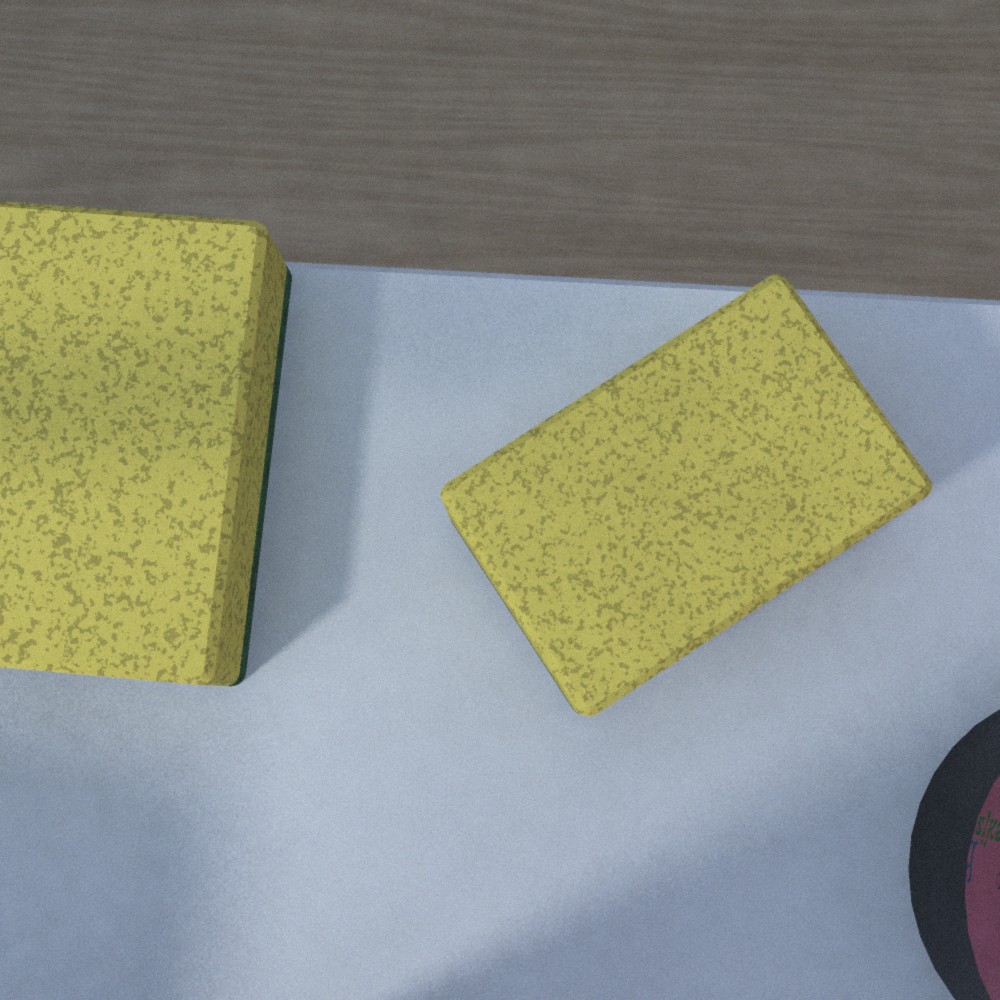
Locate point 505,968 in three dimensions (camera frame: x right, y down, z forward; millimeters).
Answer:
(1, 109, 301)

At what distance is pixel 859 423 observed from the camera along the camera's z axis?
11.10 inches

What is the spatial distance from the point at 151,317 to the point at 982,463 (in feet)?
0.655

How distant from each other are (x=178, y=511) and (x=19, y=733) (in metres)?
0.075

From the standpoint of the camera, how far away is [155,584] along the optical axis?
282 millimetres

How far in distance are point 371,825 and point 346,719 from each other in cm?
2.5

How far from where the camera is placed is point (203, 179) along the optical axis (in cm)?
103.5

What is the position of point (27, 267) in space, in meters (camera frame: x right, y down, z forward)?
(-0.107, -0.053, 0.294)

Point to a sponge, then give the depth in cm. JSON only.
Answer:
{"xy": [683, 494], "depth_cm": 28.0}

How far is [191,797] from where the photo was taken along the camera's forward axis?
0.309 meters

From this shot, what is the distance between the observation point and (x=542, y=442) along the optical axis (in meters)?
0.283

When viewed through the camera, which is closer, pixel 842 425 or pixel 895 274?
pixel 842 425

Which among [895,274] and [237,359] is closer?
[237,359]

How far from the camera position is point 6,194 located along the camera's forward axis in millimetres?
1037

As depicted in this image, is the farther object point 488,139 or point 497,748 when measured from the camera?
point 488,139

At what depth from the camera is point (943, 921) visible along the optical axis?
278mm

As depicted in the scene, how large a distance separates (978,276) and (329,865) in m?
0.855

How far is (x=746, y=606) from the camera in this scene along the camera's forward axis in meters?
0.277
